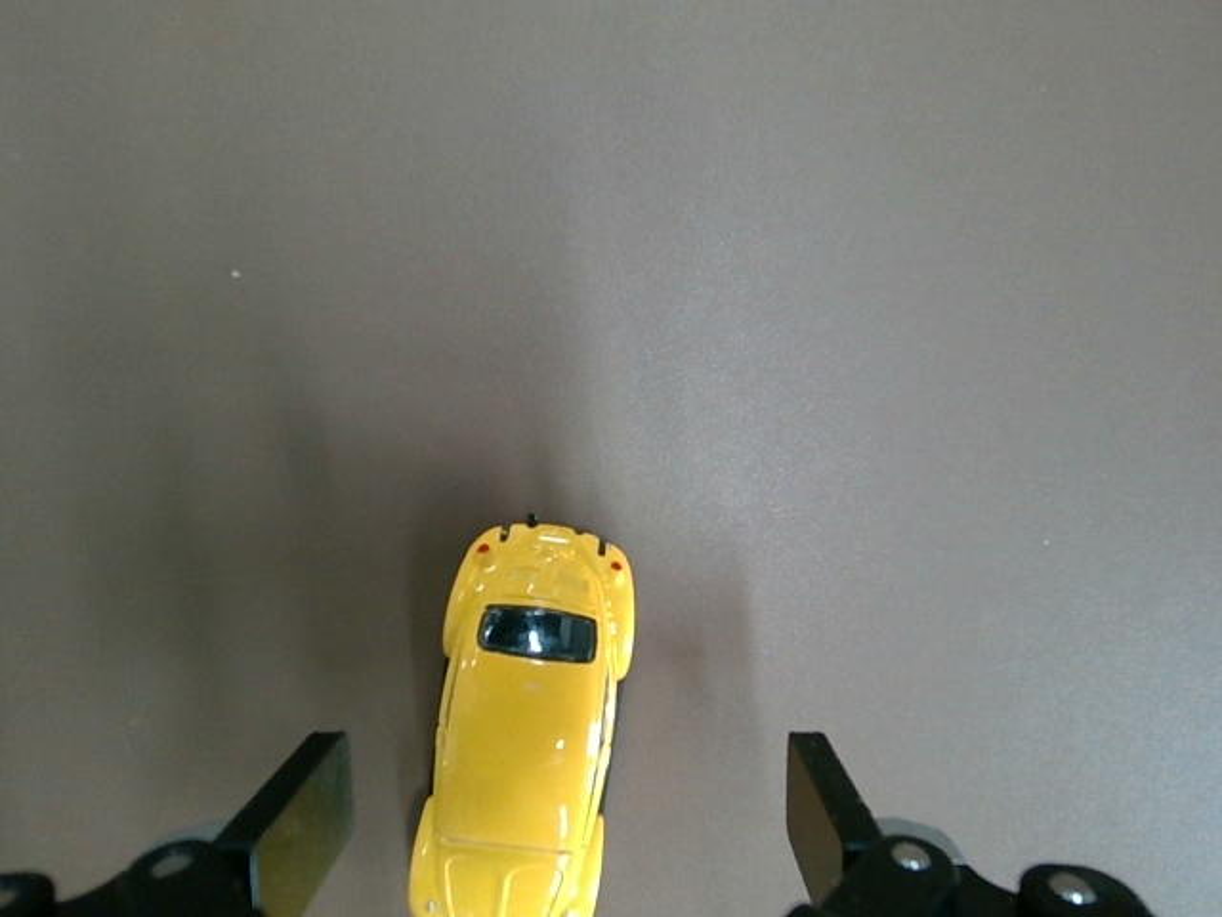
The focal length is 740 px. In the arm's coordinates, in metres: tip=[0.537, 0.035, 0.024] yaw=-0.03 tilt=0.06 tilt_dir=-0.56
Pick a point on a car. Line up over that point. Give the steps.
Car: pixel (526, 734)
Spot straight below the gripper: (570, 746)
Error right in the image ≈ -0.009 m
Error up in the image ≈ 0.004 m
Image right, in the arm's axes = (cos(yaw), sin(yaw)) = (cos(-0.03), sin(-0.03)) = (1.000, -0.030)
Image up, in the arm's axes = (-sin(yaw), cos(yaw)) = (0.030, 1.000)
Move = error right * image right + error up * image up = -0.009 * (1.000, -0.030) + 0.004 * (0.030, 1.000) = (-0.009, 0.004) m
Goal = tip + move = (0.537, 0.035) + (-0.009, 0.004) = (0.528, 0.039) m
Distance to move = sqrt((-0.009)^2 + 0.004^2) = 0.010 m
Lined up to begin with (within 0.02 m)? 0.010 < 0.02, so yes
